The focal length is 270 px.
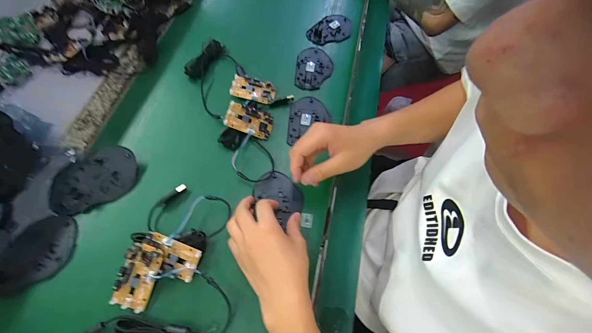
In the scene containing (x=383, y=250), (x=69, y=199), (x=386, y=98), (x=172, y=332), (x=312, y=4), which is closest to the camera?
(x=172, y=332)

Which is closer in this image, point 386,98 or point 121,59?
point 121,59

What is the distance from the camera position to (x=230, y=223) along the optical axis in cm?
36.5

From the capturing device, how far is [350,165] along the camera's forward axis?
14.33 inches

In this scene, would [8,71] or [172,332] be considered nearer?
[172,332]

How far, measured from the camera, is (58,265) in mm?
369

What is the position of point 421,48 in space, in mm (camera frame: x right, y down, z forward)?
(379, -355, 813)

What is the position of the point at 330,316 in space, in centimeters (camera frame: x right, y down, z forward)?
(4.5, 19.6, 35.2)

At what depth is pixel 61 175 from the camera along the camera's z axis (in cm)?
40.0

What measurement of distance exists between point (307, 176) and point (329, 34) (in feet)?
1.25

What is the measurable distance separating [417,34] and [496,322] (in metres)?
0.73

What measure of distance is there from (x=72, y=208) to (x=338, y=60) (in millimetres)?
532

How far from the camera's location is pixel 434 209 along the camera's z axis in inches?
13.06

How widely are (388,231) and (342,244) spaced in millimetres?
113

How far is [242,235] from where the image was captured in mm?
341

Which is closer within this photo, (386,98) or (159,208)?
(159,208)

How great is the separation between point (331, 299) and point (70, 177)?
1.367 ft

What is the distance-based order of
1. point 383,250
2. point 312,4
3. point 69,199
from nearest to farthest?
point 69,199, point 383,250, point 312,4

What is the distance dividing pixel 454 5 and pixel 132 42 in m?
0.66

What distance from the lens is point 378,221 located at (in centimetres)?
50.7

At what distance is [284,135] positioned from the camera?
0.47 meters

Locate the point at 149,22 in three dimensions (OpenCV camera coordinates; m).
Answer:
(-0.313, -0.306, 0.574)

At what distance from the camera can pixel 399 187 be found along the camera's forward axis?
526mm
